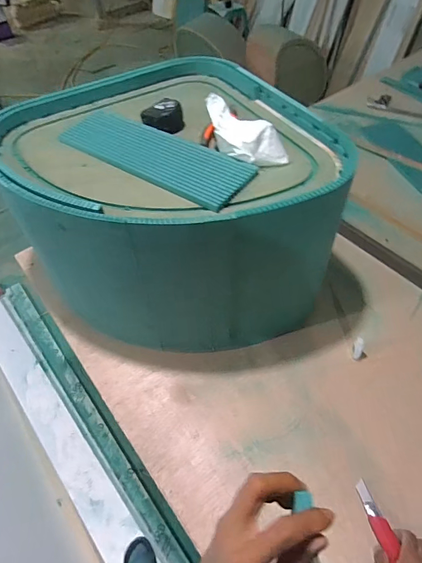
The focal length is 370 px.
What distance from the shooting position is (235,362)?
829 millimetres

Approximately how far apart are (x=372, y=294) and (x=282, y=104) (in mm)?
496

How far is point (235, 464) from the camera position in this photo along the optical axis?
27.49 inches

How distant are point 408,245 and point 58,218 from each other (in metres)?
0.896

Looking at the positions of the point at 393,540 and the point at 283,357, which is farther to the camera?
the point at 283,357

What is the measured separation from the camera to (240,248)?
0.602 m

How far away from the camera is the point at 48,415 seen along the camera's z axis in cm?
152.7

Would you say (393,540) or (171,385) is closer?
(393,540)

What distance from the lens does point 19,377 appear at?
164.8 cm

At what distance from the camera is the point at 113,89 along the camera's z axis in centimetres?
87.5

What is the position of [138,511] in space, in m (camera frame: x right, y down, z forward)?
(-0.261, 0.830, 1.319)

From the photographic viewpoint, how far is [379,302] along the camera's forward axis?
35.56 inches

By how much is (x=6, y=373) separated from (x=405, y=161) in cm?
181.2

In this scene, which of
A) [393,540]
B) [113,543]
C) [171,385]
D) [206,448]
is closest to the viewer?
[393,540]

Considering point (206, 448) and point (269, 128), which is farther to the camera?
point (206, 448)

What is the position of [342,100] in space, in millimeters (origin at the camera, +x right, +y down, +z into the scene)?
(556, -763, 1575)

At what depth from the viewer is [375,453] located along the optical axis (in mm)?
692

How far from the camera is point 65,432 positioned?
1.490 m

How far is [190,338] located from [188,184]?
1.136 ft

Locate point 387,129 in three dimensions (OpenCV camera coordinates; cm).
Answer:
(65.5, -56.6, 138.5)

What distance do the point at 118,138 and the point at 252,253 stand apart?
1.197 feet

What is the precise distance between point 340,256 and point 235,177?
1.659 feet

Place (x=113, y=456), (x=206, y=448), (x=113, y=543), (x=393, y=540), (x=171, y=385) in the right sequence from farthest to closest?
(x=113, y=456)
(x=113, y=543)
(x=171, y=385)
(x=206, y=448)
(x=393, y=540)
